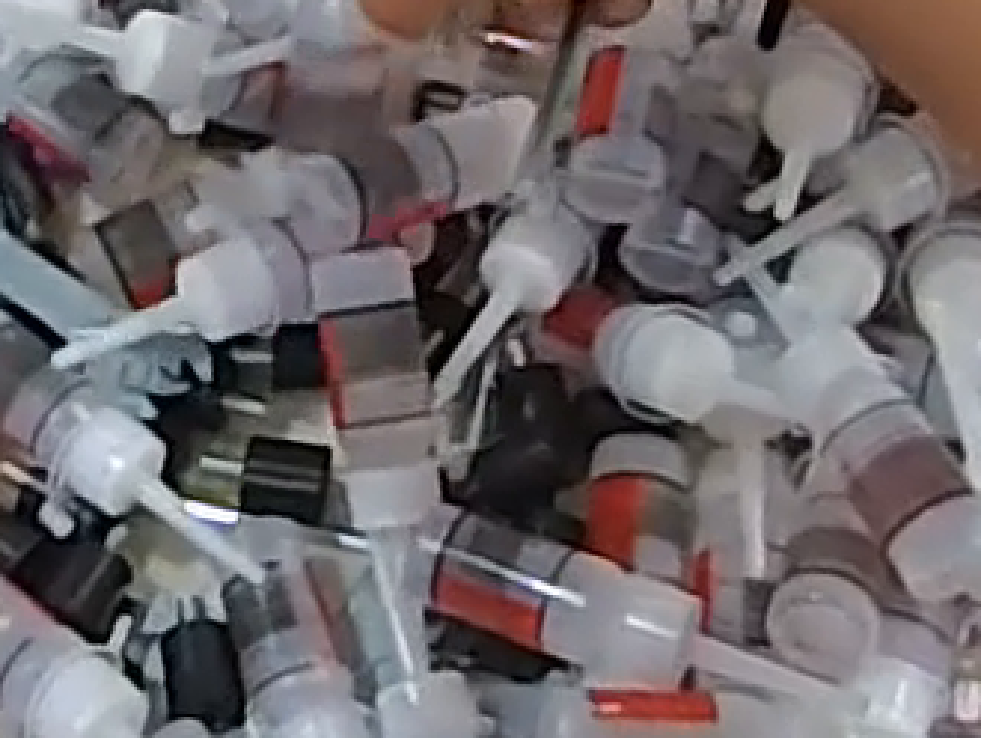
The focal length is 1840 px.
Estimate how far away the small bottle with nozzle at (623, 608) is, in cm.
44.0
